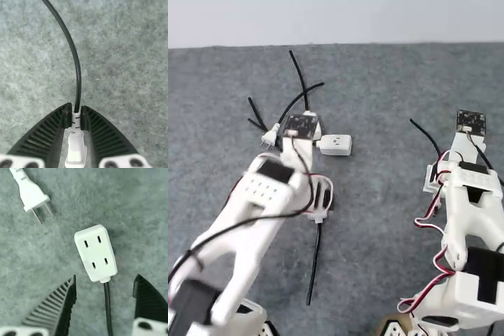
In three-dimensional space, how far apart are pixel (112,262) and the white outlet socket at pixel (95,254)?
Answer: 1.8 centimeters.
In three-dimensional space, how far apart are pixel (79,200) and the loose two-prong plug at pixel (32,198)?
Options: 2.0 centimeters | 9.2 centimeters | 4.3 centimeters
Answer: 4.3 centimeters
In three-dimensional space, how far apart are pixel (115,331) and pixel (166,299)?
Options: 6.9 centimeters | 14.2 centimeters | 29.0 centimeters
Answer: 6.9 centimeters
